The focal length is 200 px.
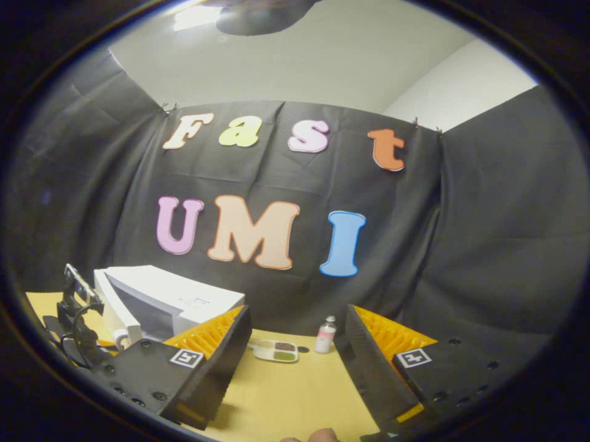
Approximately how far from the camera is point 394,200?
2.739 ft

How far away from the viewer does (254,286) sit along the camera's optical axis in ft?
2.688

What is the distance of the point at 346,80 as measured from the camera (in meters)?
1.574

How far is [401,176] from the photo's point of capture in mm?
844

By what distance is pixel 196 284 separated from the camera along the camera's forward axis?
1.997ft

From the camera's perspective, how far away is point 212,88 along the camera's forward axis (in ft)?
5.659

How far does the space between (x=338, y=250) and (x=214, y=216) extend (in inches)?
22.73

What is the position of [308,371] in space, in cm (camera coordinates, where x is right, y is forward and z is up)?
(3.8, 47.8, -57.8)

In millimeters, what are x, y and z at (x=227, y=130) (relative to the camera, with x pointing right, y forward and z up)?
(-383, 950, 575)

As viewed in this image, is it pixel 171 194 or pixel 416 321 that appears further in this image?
pixel 171 194

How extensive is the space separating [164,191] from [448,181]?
1.481 meters

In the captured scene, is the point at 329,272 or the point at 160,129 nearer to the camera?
the point at 329,272

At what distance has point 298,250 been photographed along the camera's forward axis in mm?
824

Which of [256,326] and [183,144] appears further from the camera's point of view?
[183,144]

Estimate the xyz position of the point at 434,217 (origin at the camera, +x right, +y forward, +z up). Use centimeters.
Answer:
(67.5, 78.6, 2.3)

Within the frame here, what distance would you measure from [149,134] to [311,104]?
1.078 meters

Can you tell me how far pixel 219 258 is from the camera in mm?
829

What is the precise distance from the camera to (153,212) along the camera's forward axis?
0.861 metres

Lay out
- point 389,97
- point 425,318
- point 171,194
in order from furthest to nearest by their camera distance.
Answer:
point 389,97, point 171,194, point 425,318

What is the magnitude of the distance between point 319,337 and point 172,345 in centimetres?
72.4

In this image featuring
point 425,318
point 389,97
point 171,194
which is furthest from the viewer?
point 389,97

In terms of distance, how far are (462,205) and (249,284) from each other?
3.447 feet

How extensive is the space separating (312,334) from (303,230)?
1.847 feet
